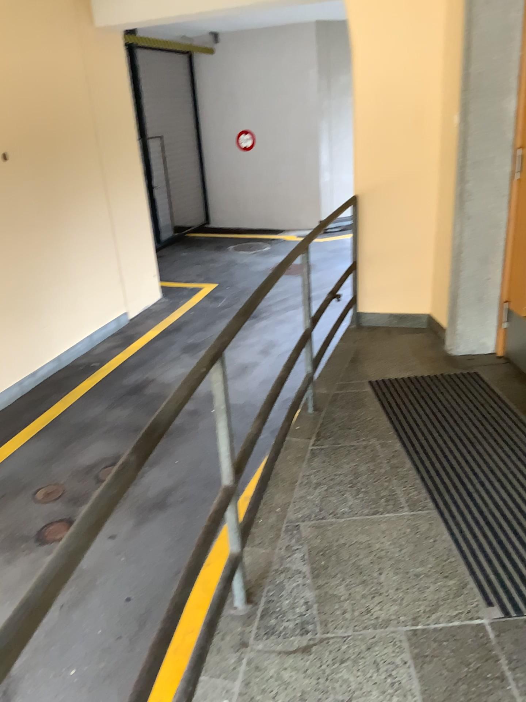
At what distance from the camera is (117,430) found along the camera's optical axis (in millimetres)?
4770

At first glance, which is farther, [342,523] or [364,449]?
[364,449]

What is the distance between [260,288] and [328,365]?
5.62 ft

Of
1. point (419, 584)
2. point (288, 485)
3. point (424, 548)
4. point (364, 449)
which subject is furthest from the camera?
point (364, 449)

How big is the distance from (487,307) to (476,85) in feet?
4.09

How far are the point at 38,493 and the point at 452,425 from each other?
2.91 m

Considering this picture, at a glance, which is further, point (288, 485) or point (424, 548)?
point (288, 485)

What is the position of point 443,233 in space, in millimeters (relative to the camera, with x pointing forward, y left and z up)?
(3842, -1199, 725)

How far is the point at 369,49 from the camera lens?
11.9ft

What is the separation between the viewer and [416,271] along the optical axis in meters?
4.09

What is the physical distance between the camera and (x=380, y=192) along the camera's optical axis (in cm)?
395

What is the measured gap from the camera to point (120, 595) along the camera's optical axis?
10.5ft

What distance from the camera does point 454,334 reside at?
3627 mm

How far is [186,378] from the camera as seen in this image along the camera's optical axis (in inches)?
53.5

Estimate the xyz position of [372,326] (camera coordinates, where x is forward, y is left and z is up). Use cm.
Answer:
(423, -80, 12)

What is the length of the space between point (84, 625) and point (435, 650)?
79.6 inches

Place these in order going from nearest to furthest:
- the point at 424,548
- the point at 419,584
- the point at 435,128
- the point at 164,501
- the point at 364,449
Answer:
the point at 419,584 < the point at 424,548 < the point at 364,449 < the point at 435,128 < the point at 164,501

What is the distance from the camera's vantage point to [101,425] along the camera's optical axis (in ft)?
16.0

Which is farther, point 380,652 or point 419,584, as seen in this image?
point 419,584

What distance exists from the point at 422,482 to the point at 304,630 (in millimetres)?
917

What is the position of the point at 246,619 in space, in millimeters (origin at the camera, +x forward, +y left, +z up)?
(1867, 49, -884)

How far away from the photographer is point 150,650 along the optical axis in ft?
9.56

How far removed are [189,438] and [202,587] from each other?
3104mm
